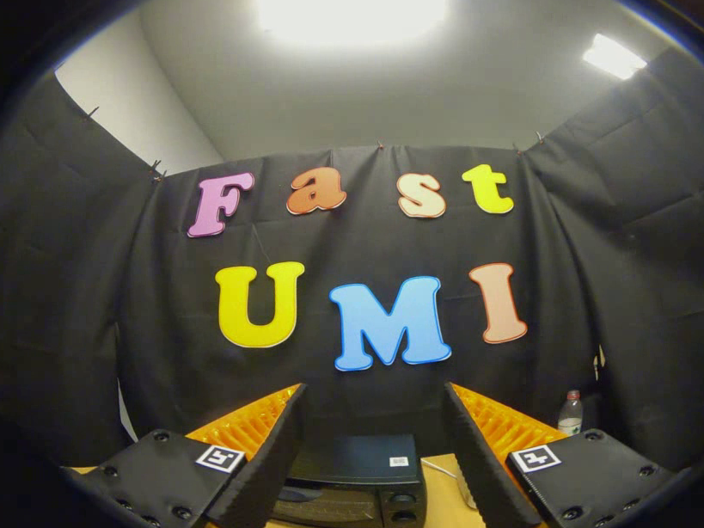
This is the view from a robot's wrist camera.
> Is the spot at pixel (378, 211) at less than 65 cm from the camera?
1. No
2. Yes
1
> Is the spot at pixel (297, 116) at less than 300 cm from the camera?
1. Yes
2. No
1
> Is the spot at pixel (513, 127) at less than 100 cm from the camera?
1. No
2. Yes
1
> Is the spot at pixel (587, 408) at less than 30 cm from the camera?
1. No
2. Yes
1
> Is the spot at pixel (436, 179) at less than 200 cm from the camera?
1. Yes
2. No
1
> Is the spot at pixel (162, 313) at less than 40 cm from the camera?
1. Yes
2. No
2
